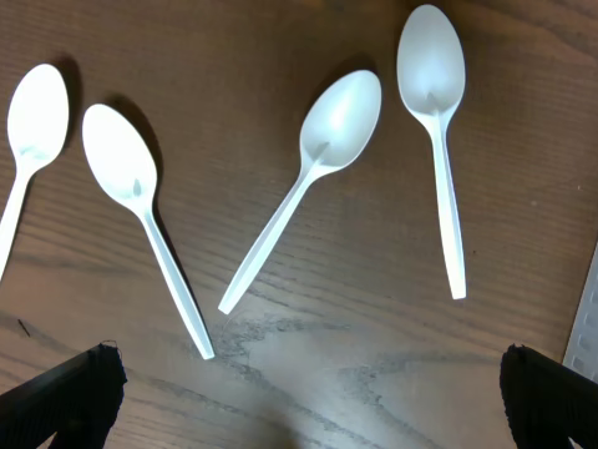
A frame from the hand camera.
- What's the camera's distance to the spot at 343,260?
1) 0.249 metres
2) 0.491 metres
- 1
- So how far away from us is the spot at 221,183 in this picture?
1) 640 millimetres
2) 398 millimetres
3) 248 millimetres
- 3
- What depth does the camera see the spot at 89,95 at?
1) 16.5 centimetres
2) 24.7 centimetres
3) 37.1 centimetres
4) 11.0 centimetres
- 2
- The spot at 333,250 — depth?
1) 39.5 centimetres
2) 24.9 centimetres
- 2
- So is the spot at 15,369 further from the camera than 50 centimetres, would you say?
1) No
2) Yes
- 1
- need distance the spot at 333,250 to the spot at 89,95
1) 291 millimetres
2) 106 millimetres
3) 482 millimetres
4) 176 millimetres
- 4
